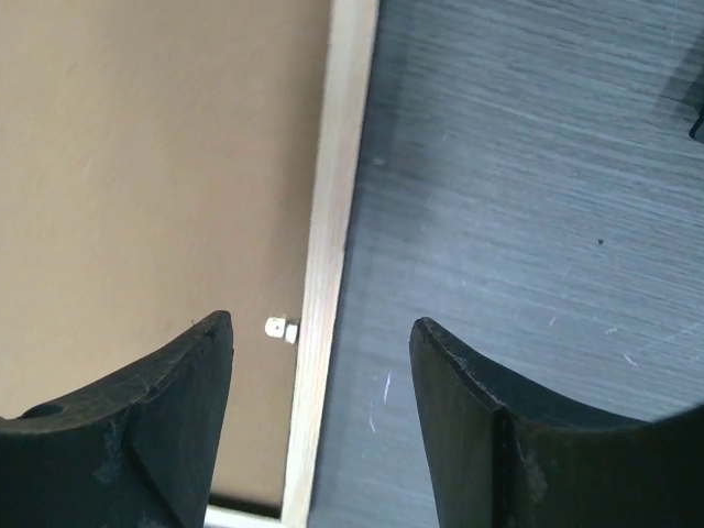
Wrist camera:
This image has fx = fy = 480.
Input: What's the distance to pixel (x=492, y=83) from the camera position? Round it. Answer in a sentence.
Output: Pixel (x=492, y=83) sits 18 cm from the camera.
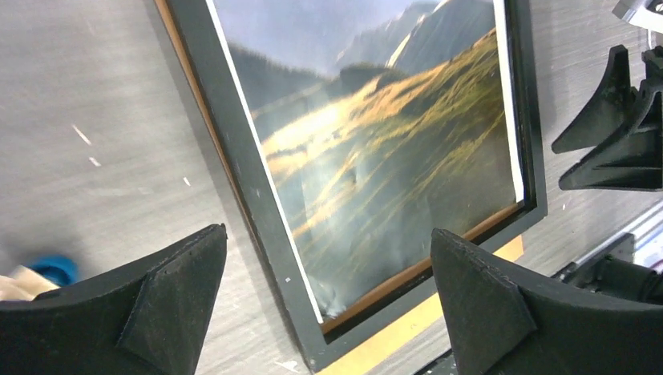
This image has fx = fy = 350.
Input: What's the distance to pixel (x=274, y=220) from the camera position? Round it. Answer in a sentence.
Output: Pixel (x=274, y=220) sits 26 cm from the camera.
